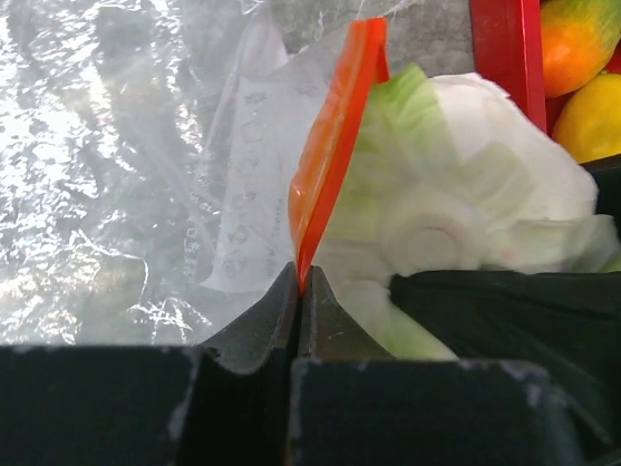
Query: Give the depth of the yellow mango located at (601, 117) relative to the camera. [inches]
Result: 12.0 in.
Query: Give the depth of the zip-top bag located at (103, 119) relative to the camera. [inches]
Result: 10.7 in.
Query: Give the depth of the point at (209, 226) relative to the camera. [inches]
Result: 11.9 in.
